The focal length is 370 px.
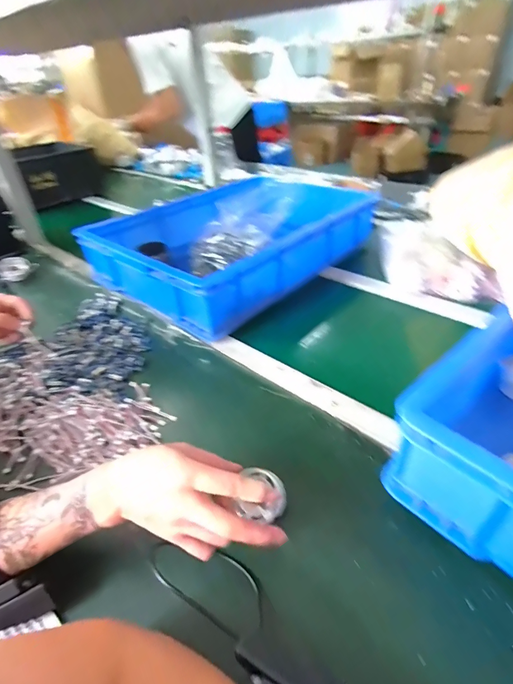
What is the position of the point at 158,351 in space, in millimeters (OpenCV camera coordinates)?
(-174, 17, 655)

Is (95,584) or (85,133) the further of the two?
(85,133)

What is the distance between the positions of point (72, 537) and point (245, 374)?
1.006 ft

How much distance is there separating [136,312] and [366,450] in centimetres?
52.0

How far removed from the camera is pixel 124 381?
0.59 m

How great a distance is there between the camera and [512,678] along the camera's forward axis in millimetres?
296

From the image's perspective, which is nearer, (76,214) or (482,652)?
(482,652)

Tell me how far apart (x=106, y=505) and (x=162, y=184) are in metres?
1.72

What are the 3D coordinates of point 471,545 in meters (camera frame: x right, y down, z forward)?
(0.198, 0.186, 0.335)

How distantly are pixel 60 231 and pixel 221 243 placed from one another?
0.83 m

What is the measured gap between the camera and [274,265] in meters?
0.69

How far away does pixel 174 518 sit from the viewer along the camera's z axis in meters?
0.32

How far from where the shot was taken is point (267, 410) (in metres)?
0.52

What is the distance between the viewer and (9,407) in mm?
540

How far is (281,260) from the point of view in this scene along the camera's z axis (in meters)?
0.70

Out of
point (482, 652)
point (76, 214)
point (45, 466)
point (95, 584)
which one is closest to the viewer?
point (482, 652)

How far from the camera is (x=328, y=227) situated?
2.615ft

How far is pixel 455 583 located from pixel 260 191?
0.84 meters

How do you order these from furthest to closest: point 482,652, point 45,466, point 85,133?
1. point 85,133
2. point 45,466
3. point 482,652

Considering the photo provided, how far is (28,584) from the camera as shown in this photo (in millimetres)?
341

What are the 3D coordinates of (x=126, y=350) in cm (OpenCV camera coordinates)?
(-23.3, 1.5, 65.2)

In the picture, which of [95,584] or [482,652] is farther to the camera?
[95,584]

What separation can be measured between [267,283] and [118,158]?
1.78 m
